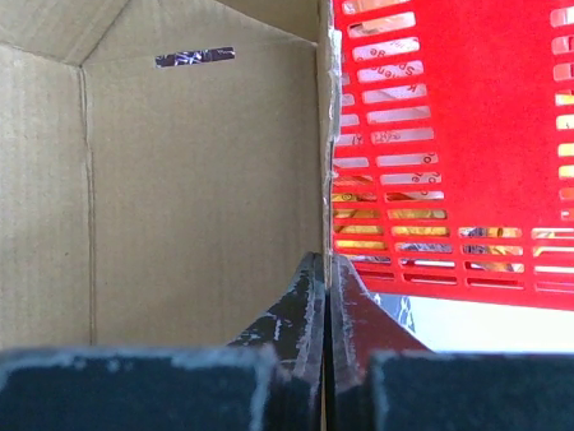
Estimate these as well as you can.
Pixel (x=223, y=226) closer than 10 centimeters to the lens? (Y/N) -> N
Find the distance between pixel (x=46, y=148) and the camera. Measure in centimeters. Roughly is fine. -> 18 centimeters
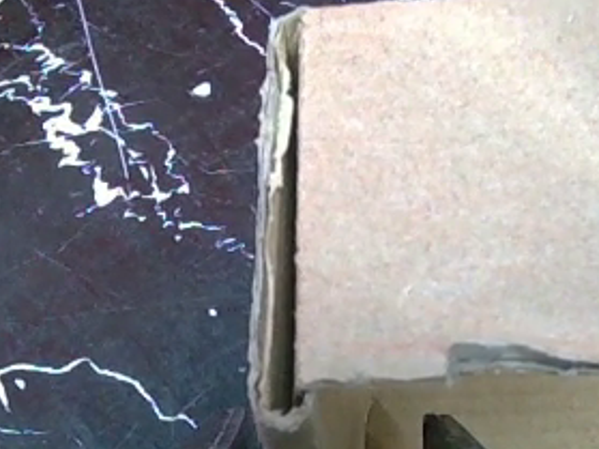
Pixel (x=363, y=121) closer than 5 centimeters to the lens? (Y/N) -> N
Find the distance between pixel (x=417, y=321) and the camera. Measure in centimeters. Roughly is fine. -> 8 centimeters
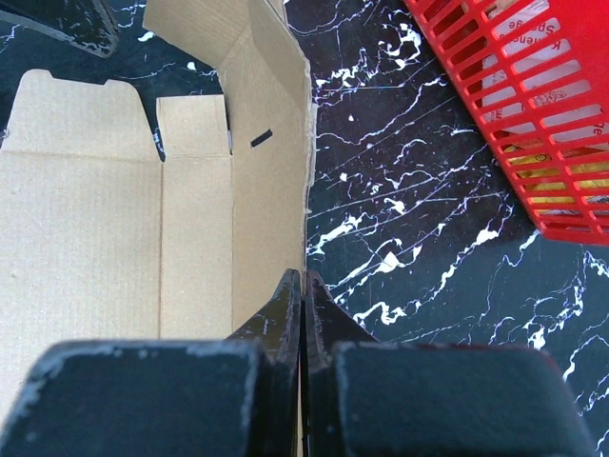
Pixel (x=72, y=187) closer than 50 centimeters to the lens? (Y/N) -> Y
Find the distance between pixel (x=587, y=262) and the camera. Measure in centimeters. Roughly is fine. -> 40 centimeters
